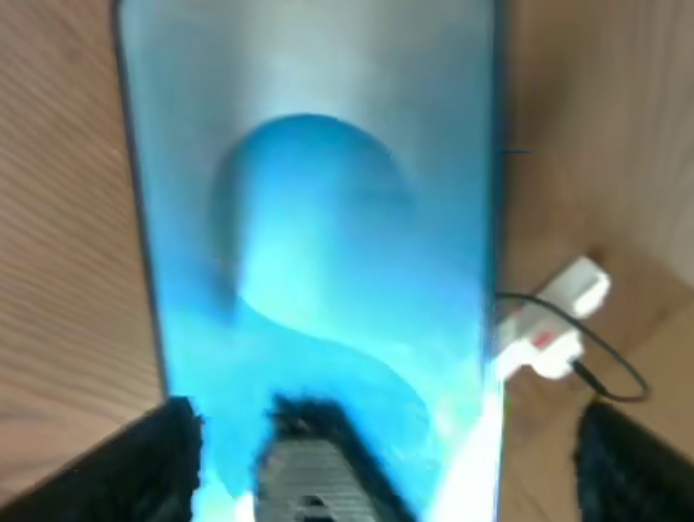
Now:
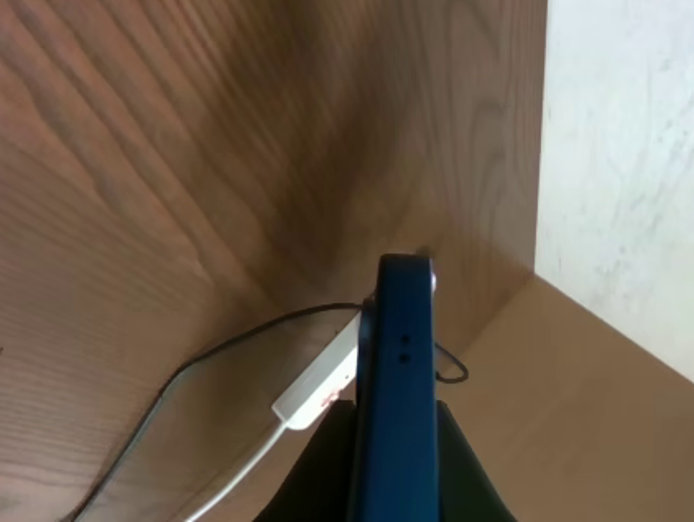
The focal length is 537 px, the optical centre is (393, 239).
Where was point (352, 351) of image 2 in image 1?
[509, 350]
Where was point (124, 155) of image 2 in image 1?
hidden
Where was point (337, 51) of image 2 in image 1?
[565, 0]
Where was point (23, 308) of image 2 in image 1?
hidden
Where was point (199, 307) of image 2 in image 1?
hidden
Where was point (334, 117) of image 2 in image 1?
[544, 81]
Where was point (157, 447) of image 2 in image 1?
hidden
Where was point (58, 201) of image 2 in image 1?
hidden
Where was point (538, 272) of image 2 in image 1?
out of view
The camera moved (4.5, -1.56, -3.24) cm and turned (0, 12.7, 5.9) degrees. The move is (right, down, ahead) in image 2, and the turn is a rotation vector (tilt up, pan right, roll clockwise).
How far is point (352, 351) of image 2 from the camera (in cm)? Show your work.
Match in image 1: (509, 350)
Lens distortion: small
With the camera's turn undone = (509, 350) rotated by (0, -12.7, -5.9) degrees = (399, 341)
Disparity in x = 399 - 352 = 47 px
Pixels from centre = 399 - 393 = 6 px
Depth = (focal length * move right - pixels from centre * move ahead) / disparity = (537 * 4.5 - 6 * (-3.24)) / 47 = (2416.5 - (-19.44)) / 47 = 2435.94 / 47 = 51.8 cm
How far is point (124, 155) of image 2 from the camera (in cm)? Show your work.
Match in image 1: hidden, so can't triangulate
Depth by eye ≈ 24.7 cm
